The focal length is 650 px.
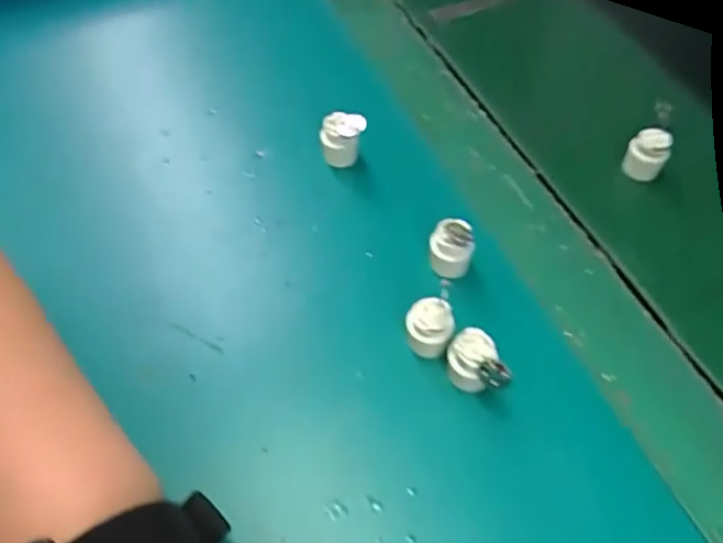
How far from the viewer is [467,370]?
29.1 centimetres

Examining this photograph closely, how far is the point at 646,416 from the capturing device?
0.973 feet

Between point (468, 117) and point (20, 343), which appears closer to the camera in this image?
point (20, 343)

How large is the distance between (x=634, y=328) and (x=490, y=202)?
0.106 meters

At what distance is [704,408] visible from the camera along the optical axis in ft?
0.975

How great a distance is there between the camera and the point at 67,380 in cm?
26.2

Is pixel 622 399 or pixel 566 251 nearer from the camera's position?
pixel 622 399

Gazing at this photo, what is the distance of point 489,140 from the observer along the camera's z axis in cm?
40.4

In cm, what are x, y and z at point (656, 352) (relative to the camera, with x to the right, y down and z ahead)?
(14.4, 3.9, 31.4)

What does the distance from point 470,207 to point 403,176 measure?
5.1cm

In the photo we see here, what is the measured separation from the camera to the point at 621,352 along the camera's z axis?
0.315m

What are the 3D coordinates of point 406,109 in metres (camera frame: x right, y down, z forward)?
(0.029, -0.107, 0.426)

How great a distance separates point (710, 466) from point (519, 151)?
20.6cm

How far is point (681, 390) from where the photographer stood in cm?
30.2

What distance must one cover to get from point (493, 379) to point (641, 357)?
8.4 cm

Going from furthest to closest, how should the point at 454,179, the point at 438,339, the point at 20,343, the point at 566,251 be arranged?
the point at 454,179, the point at 566,251, the point at 438,339, the point at 20,343

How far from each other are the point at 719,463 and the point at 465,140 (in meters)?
0.226

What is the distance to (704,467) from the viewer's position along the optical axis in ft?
0.930

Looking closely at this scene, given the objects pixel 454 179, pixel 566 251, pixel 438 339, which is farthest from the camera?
pixel 454 179

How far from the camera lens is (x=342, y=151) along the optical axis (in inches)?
14.83

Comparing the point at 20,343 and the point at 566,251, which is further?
the point at 566,251

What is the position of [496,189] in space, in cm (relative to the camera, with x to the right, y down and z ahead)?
(7.9, -4.8, 37.9)

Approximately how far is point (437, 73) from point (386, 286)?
0.484 ft
